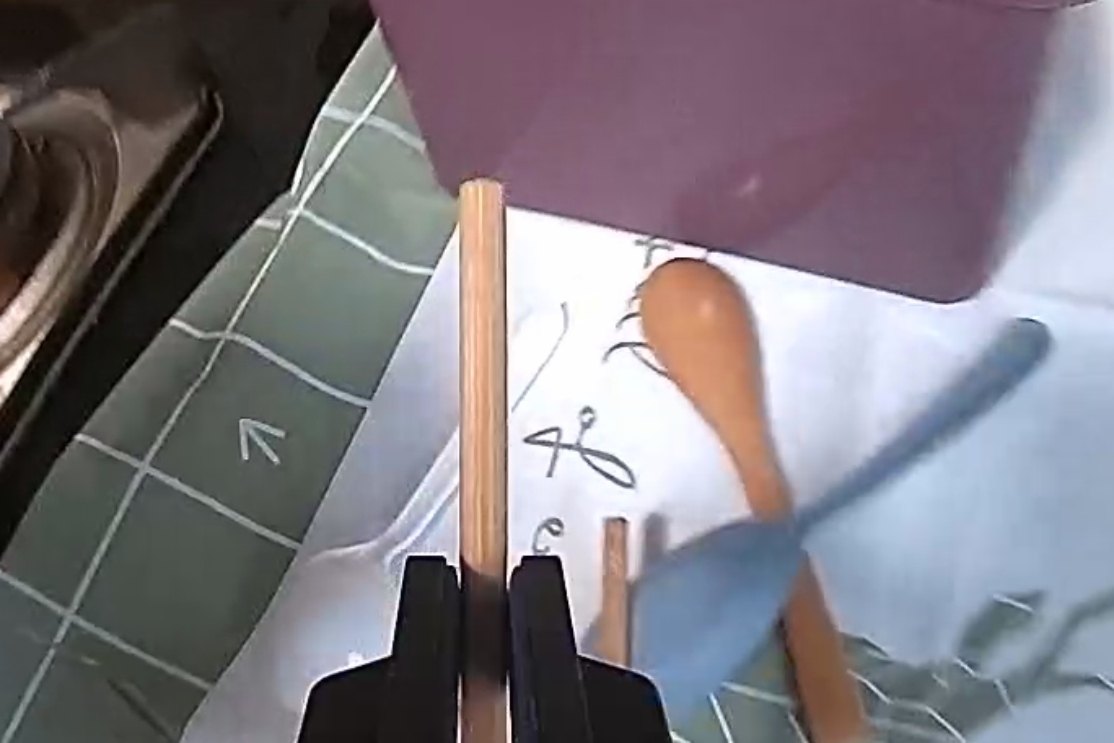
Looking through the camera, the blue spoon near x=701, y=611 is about 213 millimeters away.
